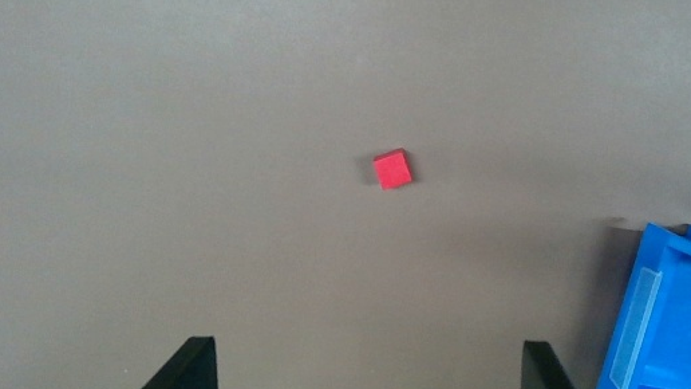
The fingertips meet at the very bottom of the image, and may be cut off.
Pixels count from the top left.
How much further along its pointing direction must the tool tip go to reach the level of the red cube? Around 43.8 centimetres.
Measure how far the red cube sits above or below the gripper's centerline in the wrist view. Up by 3.8 centimetres.
